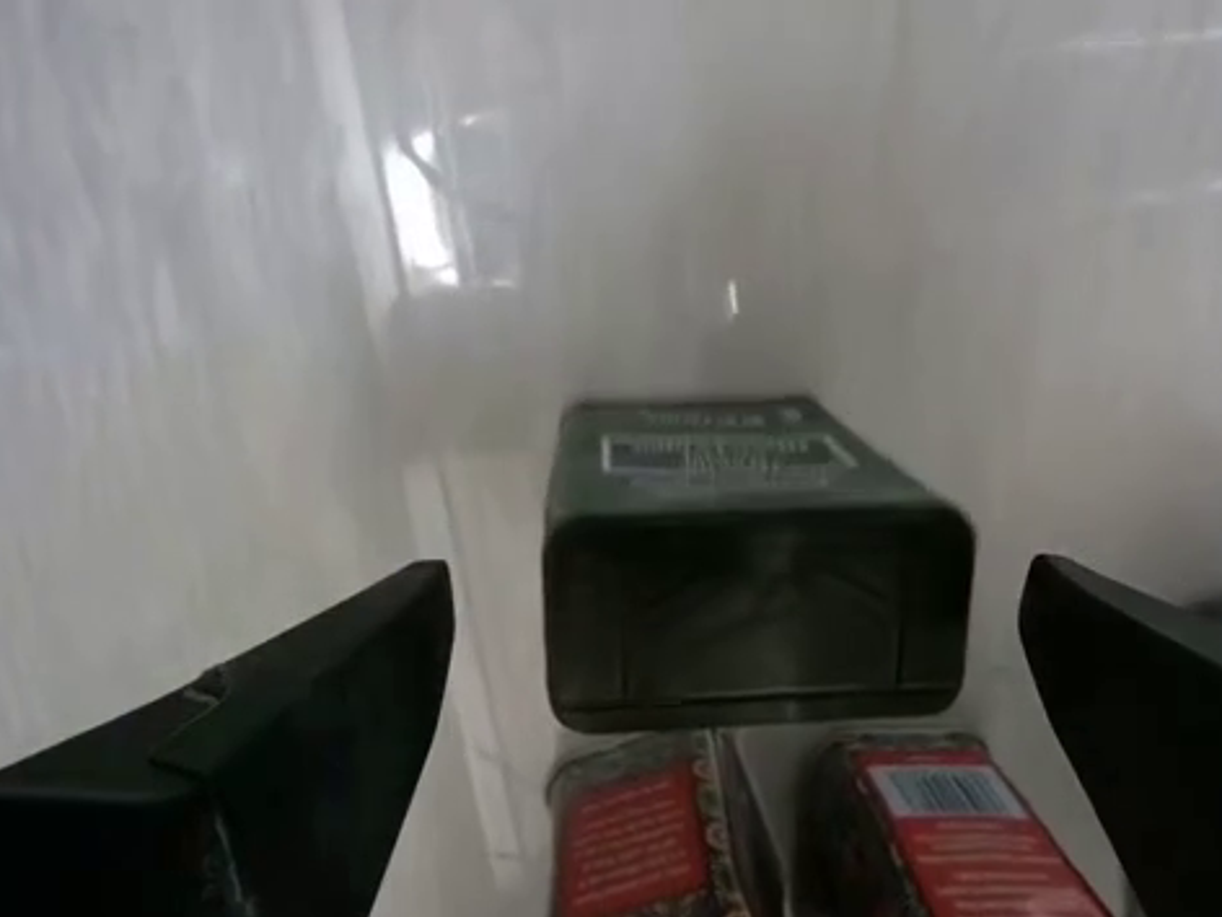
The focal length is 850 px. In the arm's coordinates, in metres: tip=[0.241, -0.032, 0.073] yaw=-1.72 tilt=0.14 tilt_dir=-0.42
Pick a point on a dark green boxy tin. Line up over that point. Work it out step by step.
Dark green boxy tin: pixel (759, 560)
Spot straight below the gripper: (752, 597)
Error right in the image ≈ 0.000 m
Error up in the image ≈ 0.005 m
Image right, in the arm's axes = (cos(yaw), sin(yaw)) = (cos(-1.72), sin(-1.72)) = (-0.149, -0.989)
Image up, in the arm's axes = (-sin(yaw), cos(yaw)) = (0.989, -0.149)
Move = error right × image right + error up × image up = 0.000 × (-0.149, -0.989) + 0.005 × (0.989, -0.149) = (0.005, -0.001) m
New position = tip + move = (0.241, -0.032) + (0.005, -0.001) = (0.246, -0.033) m
Length of the move = √(0.005² + (-0.001)²) = 0.005 m
Lined up to begin with (within 0.02 m)? 0.005 < 0.02, so yes
